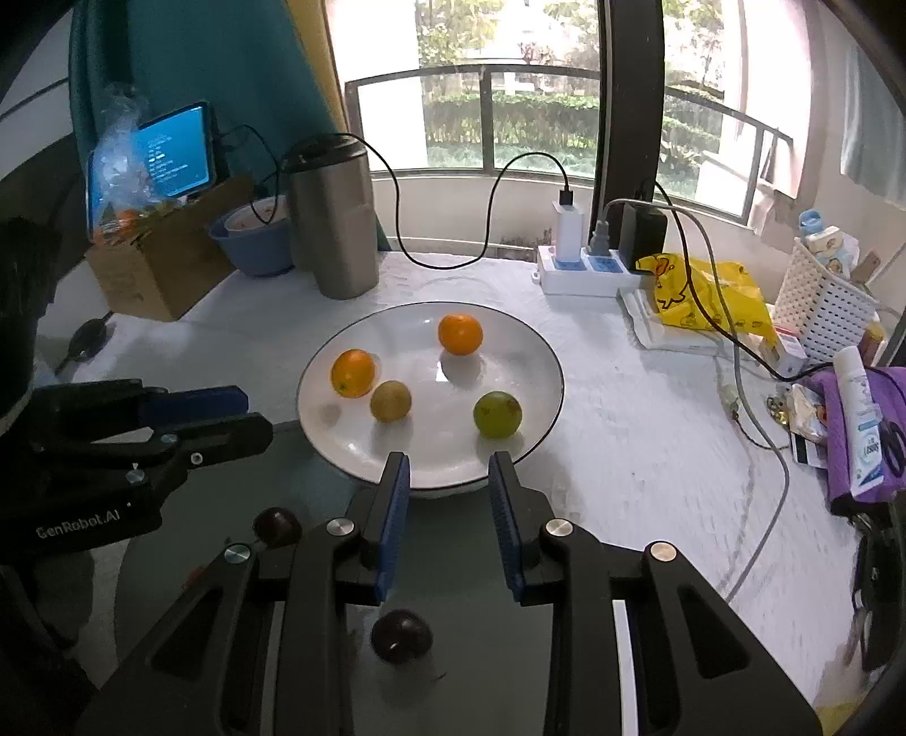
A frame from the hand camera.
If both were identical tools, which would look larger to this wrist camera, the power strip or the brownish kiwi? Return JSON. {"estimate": "the brownish kiwi"}
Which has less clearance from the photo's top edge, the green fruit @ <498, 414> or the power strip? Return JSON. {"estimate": "the power strip"}
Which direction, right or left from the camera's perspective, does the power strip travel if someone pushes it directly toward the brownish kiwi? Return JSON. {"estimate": "left"}
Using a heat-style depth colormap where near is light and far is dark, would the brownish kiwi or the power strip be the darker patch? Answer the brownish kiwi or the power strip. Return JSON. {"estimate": "the power strip"}
